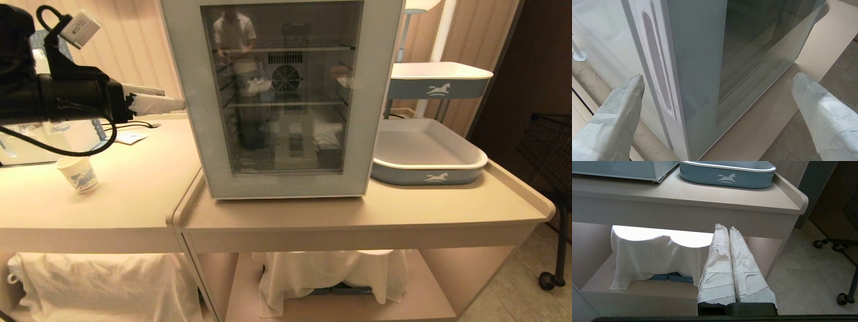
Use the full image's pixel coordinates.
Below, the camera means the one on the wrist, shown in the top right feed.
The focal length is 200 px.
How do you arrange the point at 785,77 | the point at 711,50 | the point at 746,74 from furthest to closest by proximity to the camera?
the point at 785,77 → the point at 746,74 → the point at 711,50

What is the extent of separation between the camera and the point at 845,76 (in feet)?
5.767

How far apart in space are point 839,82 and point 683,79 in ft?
6.099

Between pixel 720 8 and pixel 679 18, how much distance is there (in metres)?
0.045

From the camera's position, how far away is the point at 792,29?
14.45 inches

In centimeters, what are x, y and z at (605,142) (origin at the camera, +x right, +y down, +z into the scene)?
(-4.8, 2.8, 8.5)

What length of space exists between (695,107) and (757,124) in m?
0.240

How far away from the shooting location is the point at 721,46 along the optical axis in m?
0.196

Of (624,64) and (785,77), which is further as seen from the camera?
(785,77)

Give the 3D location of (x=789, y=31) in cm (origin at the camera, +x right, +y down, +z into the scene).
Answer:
(12.7, -8.3, 35.7)

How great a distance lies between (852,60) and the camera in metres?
1.889

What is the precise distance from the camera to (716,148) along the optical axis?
1.262 feet

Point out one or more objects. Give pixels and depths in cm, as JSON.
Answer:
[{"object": "recessed handle", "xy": [654, 63], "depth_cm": 16.9}]

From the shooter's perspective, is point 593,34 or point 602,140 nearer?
point 602,140

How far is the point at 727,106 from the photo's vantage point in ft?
1.026

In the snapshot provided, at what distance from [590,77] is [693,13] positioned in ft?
1.508

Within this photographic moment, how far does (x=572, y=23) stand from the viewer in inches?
13.36

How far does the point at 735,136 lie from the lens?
0.403 meters
